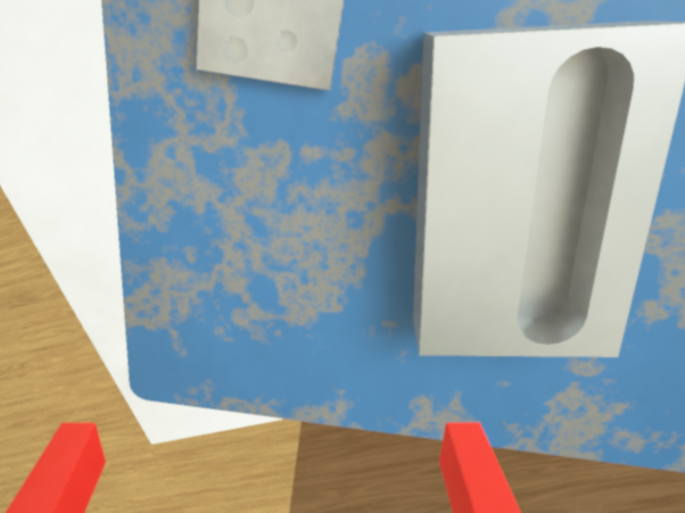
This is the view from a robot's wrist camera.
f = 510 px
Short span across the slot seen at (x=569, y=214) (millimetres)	44 millimetres
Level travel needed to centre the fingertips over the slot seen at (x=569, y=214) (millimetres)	148 millimetres
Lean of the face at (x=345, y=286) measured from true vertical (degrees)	90 deg
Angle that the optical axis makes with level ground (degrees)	64 deg
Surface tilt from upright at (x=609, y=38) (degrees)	90 deg
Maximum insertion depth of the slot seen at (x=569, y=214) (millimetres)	31 millimetres
